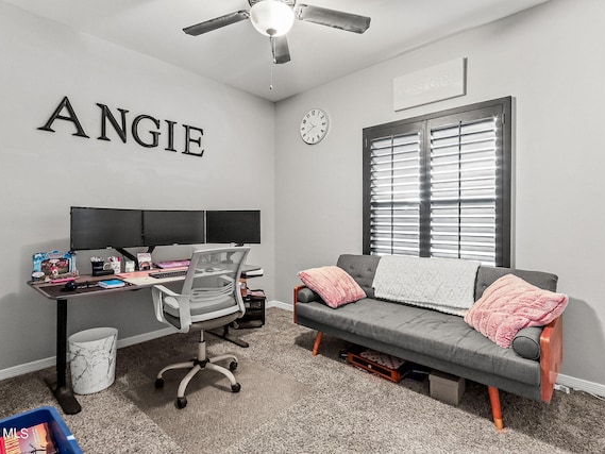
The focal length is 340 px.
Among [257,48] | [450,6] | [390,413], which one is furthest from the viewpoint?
[257,48]

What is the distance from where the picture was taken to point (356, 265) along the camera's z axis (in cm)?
350

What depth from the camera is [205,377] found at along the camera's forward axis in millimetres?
2619

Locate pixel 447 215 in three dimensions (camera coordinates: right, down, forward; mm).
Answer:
(1333, -108, 3150)

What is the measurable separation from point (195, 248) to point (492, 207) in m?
3.03

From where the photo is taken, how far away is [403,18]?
281cm

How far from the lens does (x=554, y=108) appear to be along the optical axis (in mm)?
2624

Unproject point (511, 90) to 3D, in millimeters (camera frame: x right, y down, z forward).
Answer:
(1716, -1116, 2812)

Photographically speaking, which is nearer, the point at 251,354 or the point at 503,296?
the point at 503,296

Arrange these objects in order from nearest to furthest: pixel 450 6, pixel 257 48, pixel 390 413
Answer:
1. pixel 390 413
2. pixel 450 6
3. pixel 257 48

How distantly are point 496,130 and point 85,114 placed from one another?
358cm

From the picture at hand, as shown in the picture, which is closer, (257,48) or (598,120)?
(598,120)

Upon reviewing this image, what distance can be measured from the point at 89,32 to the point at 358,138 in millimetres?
2759

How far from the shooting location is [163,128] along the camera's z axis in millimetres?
3545

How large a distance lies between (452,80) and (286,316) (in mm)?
3145

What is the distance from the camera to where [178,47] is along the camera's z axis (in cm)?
323

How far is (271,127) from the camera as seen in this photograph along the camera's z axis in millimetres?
4702

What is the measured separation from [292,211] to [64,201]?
2.53m

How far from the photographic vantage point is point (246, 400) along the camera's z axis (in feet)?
7.61

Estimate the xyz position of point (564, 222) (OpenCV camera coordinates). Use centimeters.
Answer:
(196, -3, 259)

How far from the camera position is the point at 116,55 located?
125 inches

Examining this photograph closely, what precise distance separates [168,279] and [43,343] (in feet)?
4.04

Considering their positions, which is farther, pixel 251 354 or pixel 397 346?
pixel 251 354
